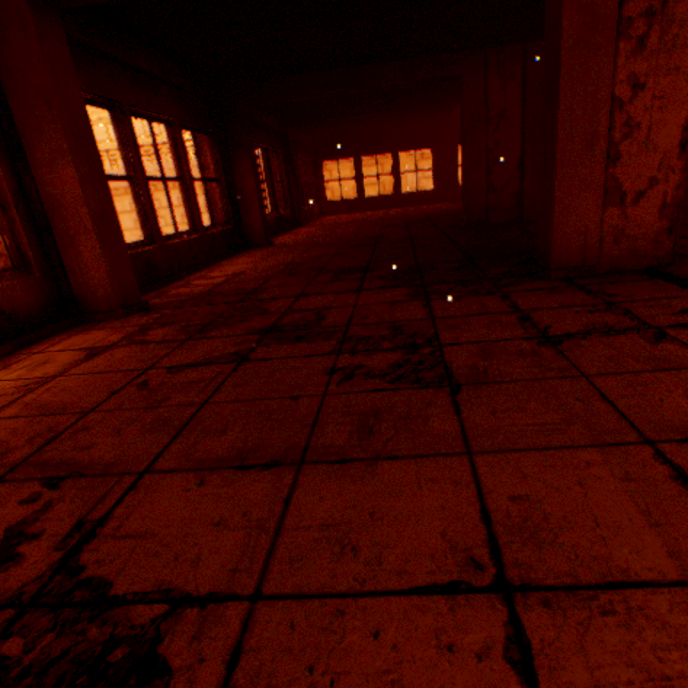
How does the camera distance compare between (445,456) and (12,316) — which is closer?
(445,456)

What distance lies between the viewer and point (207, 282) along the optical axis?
18.6 ft

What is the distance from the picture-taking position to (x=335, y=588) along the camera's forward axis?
3.33ft

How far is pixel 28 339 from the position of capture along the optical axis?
3656mm

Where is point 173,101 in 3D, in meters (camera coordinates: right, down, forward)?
(-2.33, -3.33, 6.87)

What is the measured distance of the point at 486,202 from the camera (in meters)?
8.32

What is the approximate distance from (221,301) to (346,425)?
2989mm

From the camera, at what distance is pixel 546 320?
106 inches

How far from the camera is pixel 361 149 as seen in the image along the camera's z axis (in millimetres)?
17609

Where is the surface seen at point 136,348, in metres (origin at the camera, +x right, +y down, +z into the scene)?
(-1.39, 0.04, 3.22)

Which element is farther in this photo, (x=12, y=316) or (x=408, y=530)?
(x=12, y=316)

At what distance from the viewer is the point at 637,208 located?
3.54 meters

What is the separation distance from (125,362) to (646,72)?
3988 mm

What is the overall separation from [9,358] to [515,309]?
3.48 metres

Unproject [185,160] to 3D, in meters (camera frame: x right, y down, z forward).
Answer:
(-2.25, -2.60, 7.05)

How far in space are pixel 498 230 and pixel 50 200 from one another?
5954 millimetres

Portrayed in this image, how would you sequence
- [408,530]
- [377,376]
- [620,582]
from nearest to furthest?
1. [620,582]
2. [408,530]
3. [377,376]

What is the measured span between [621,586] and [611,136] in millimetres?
3497

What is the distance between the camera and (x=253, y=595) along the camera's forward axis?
1.03m

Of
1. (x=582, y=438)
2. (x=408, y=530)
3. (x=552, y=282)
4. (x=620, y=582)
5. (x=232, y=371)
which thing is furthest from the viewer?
(x=552, y=282)

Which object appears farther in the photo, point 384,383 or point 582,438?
point 384,383

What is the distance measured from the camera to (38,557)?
49.7 inches

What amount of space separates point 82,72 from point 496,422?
5382 millimetres
